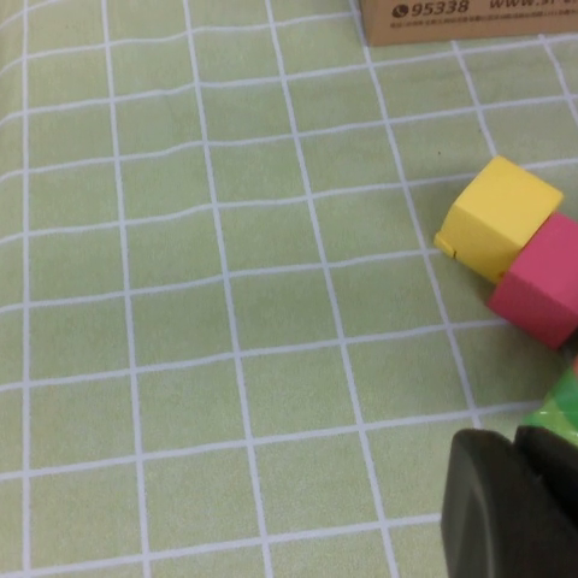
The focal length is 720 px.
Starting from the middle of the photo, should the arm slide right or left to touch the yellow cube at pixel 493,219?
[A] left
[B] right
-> B
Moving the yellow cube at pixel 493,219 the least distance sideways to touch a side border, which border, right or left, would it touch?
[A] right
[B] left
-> A
